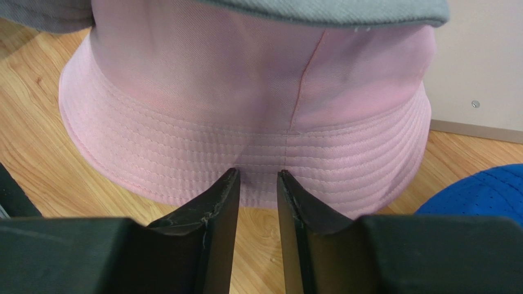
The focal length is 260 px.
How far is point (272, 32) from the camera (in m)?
0.097
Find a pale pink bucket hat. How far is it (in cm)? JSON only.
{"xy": [245, 92], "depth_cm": 12.1}
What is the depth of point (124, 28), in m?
0.112
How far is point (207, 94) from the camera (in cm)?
12.3
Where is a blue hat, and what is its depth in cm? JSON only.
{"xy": [485, 193], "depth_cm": 10.9}
